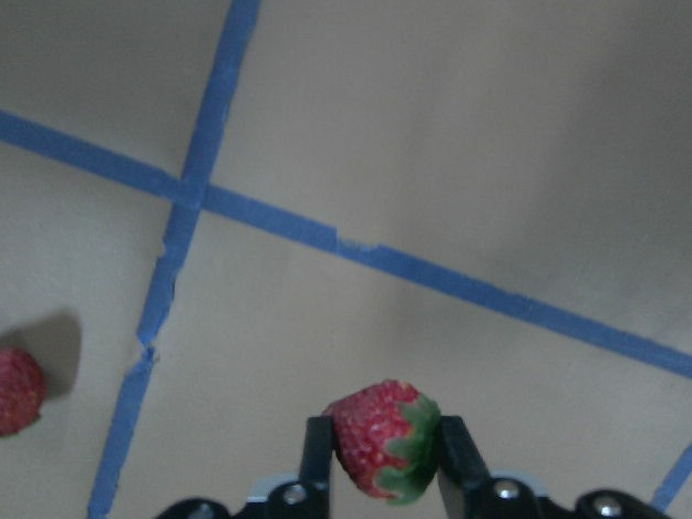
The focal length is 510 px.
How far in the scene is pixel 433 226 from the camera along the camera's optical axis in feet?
0.631

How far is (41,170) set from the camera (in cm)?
17.8

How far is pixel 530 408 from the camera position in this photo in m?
0.219

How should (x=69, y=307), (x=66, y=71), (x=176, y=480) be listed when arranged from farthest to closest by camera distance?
(x=176, y=480)
(x=69, y=307)
(x=66, y=71)

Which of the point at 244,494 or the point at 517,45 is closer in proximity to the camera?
the point at 517,45

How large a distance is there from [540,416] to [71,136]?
21.3 centimetres

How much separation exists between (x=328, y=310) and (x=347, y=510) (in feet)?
0.322

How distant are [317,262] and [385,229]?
29 millimetres

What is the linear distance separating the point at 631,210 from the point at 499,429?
10.5 cm

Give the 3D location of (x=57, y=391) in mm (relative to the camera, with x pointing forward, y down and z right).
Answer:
(204, 53, -115)

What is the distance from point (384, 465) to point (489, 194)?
10.6cm

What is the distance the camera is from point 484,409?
0.714ft

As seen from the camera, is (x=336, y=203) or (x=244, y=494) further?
(x=244, y=494)

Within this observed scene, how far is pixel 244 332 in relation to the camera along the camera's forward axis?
20.1 cm

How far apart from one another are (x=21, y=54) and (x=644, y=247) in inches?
9.16

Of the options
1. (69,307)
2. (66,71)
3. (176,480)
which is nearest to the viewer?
(66,71)

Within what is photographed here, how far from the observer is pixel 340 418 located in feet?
0.467

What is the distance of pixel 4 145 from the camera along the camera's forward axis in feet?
0.574

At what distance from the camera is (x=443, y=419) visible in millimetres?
150

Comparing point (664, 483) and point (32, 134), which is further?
point (664, 483)

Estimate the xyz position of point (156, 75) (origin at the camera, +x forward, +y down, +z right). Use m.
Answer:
(0.171, -0.061, -0.063)

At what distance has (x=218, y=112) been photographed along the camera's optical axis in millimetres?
176

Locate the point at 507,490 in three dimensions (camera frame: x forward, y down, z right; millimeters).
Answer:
(112, 51, 35)
